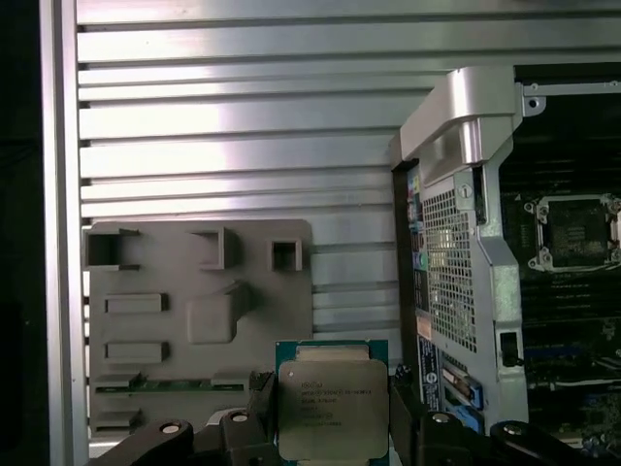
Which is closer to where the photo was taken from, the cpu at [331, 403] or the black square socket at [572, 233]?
the cpu

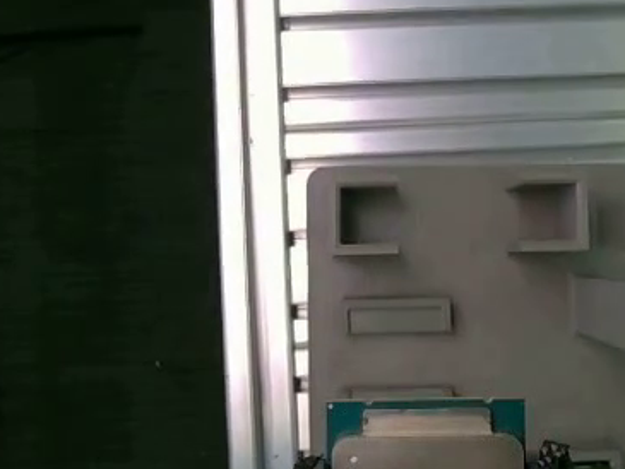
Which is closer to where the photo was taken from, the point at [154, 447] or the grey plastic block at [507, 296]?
the grey plastic block at [507, 296]

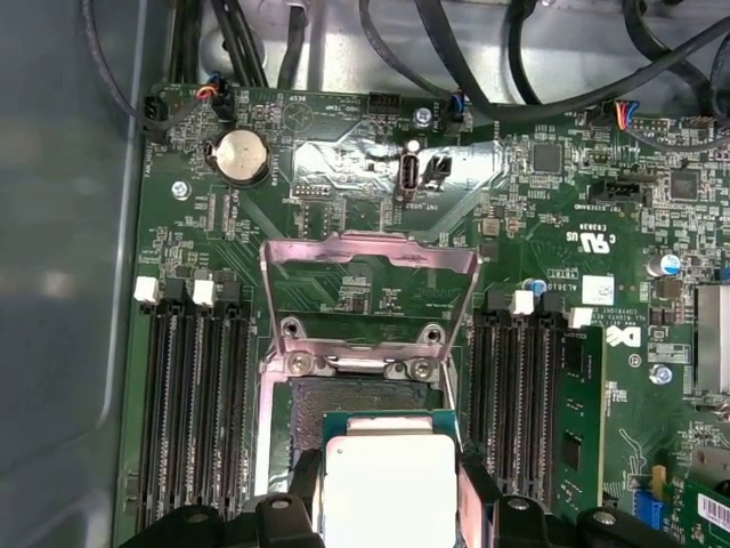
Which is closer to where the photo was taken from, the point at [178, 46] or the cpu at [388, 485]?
the cpu at [388, 485]

